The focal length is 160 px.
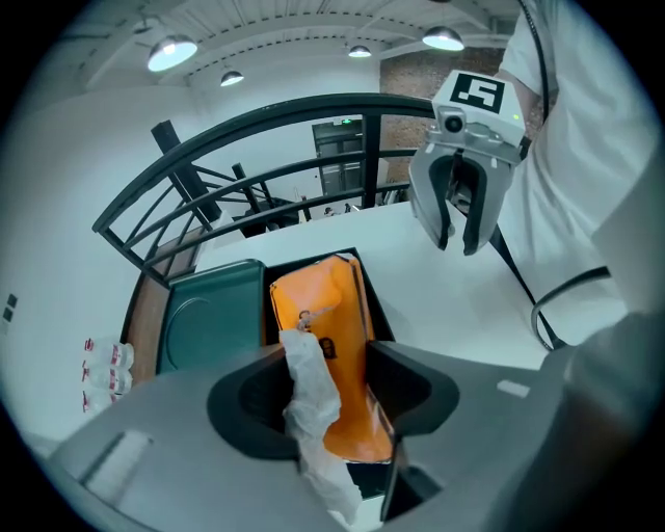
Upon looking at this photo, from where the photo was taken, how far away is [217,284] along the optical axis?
16.6 centimetres

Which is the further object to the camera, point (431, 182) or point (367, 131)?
point (367, 131)

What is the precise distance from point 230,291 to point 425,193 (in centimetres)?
23.1

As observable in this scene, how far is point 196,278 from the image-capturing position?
164 mm

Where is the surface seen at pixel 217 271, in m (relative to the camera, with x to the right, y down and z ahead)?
(-0.140, 0.008, 0.165)

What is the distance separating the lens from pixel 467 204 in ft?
0.535

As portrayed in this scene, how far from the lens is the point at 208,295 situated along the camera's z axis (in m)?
0.161

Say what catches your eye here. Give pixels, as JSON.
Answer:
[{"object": "single orange soft-plastic tissue pack", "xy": [335, 287]}, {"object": "crumpled white paper tissue", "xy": [306, 400]}]

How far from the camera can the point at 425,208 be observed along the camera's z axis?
0.126 metres

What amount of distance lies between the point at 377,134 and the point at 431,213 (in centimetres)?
57.6

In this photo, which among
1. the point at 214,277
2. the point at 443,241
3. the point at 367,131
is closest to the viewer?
the point at 443,241

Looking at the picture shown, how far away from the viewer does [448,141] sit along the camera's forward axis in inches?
4.55

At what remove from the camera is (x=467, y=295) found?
21.2 cm

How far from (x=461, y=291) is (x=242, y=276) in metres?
0.325

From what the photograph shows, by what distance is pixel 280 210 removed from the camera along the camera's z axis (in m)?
0.675

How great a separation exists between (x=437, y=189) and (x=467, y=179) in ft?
0.198

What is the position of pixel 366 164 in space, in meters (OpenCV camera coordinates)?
(0.136, -0.412, 0.572)
